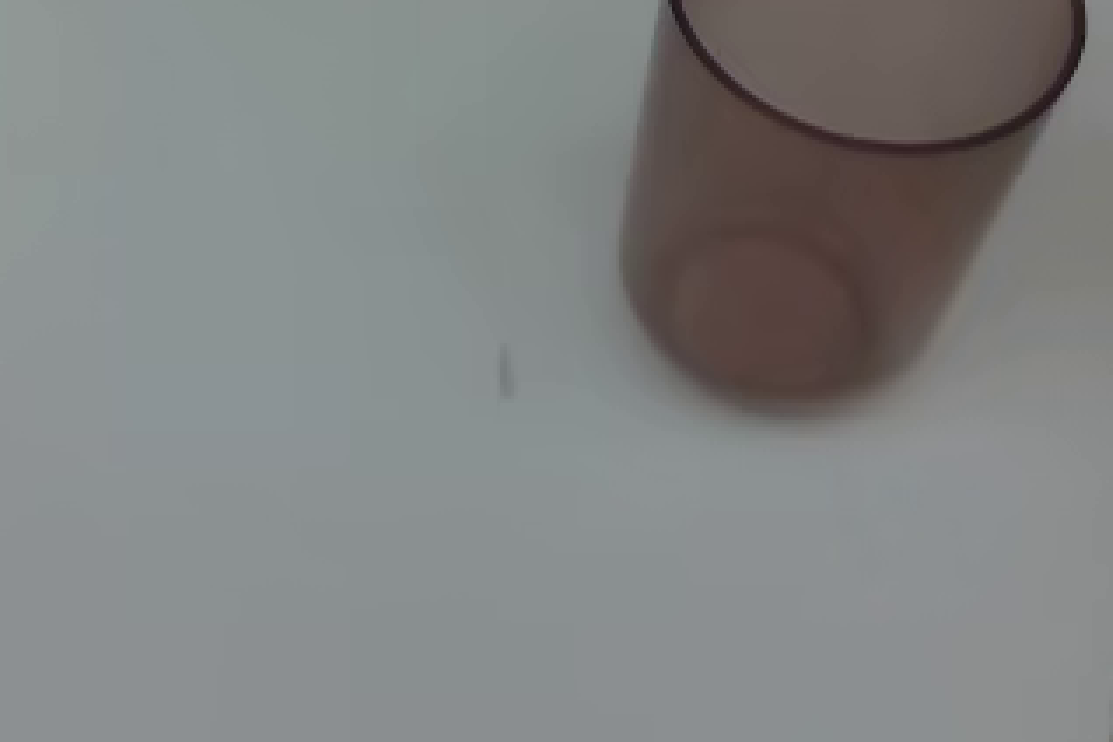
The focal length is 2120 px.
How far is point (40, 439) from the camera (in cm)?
40.0
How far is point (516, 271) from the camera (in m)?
0.428
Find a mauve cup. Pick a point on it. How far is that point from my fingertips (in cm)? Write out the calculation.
Where the fingertips would meet: at (425, 650), depth ~ 12.4 cm
Mauve cup: at (876, 22), depth ~ 39.0 cm
Forward = object depth - fingertip depth = 39.0 - 12.4 = 26.6 cm
Right of the fingertips ~ 9.0 cm
Down from the fingertips ~ -5.0 cm
Total distance = sqrt(forward**2 + right**2 + down**2) = sqrt(26.6**2 + 9.0**2 + (-5.0)**2) = 28.5 cm
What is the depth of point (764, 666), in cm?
37.8
